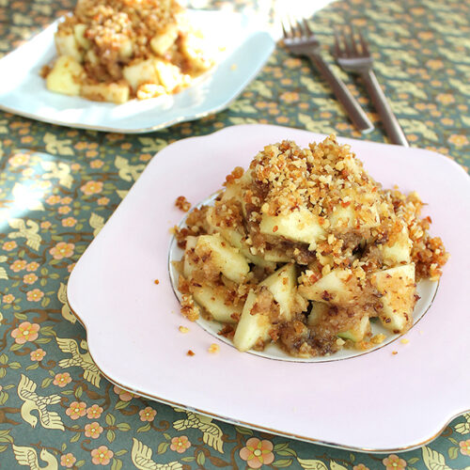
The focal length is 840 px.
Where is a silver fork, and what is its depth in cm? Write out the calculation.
Location: (363, 67)
Edges: (342, 31), (404, 146)
Apparent size = √((404 - 342)² + (146 - 31)²) = 131 px
Actual size ≈ 8.6 cm
Distance from the camera = focal length · actual size / apparent size = 840 · 8.6 / 131 = 55.1 cm
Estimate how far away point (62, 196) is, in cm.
45.0
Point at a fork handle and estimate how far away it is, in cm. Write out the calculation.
Location: (343, 95)
Edges: (312, 54), (369, 131)
Apparent size = √((369 - 312)² + (131 - 54)²) = 96 px
Actual size ≈ 6.0 cm
Distance from the camera = focal length · actual size / apparent size = 840 · 6.0 / 96 = 52.5 cm
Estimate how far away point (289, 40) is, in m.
0.583
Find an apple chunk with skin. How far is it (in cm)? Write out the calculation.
Location: (262, 321)
Edges: (238, 349), (294, 266)
Apparent size = √((294 - 238)² + (349 - 266)²) = 100 px
Actual size ≈ 4.1 cm
Distance from the camera = focal length · actual size / apparent size = 840 · 4.1 / 100 = 34.4 cm
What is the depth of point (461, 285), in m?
0.358
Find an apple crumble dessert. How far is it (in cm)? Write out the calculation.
Location: (305, 253)
Edges: (181, 260), (443, 247)
Apparent size = √((443 - 181)² + (260 - 247)²) = 262 px
Actual size ≈ 10.9 cm
Distance from the camera = focal length · actual size / apparent size = 840 · 10.9 / 262 = 34.9 cm
